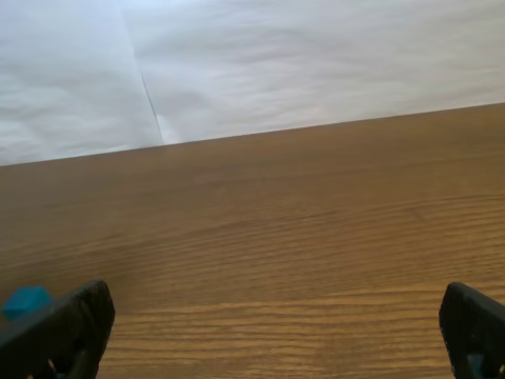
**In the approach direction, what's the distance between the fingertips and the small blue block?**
15.7 centimeters

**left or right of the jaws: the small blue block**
left

